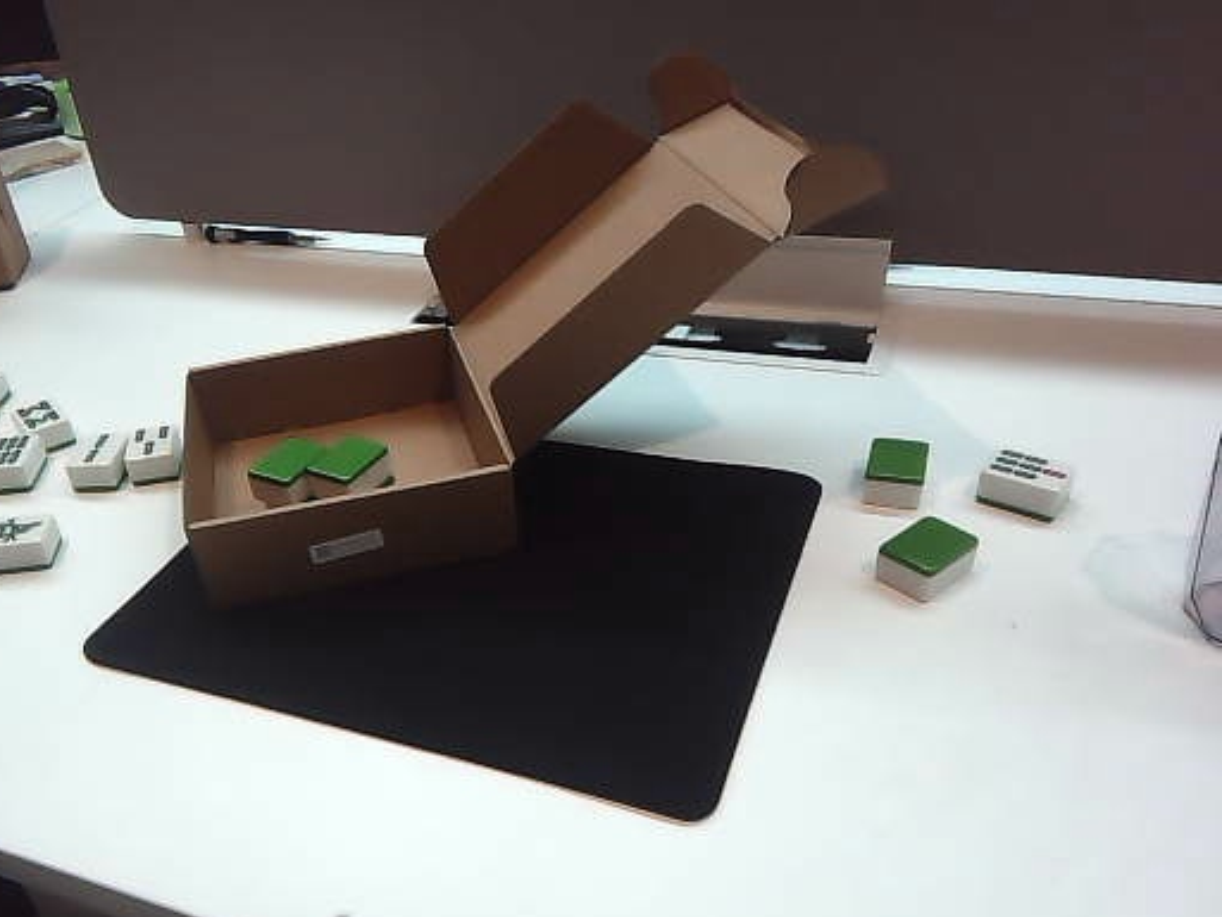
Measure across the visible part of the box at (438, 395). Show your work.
Actual size ≈ 41.9 cm
Edges: (197, 564), (805, 141)
Size in the image = √((805 - 197)² + (564 - 141)²) = 741 px
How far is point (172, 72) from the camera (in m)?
1.011
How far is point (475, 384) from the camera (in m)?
0.689
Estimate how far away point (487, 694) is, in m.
0.556
